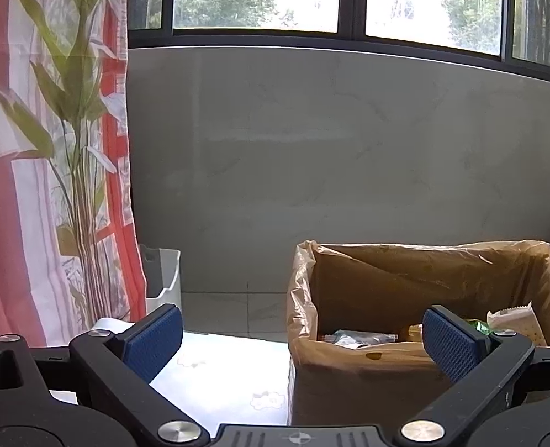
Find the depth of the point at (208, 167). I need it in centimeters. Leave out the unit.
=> 154.8
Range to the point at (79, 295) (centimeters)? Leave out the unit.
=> 65.4
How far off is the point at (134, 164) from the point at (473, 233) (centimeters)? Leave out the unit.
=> 148.2
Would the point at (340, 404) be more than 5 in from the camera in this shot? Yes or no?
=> yes
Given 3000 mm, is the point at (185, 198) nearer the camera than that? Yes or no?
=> yes
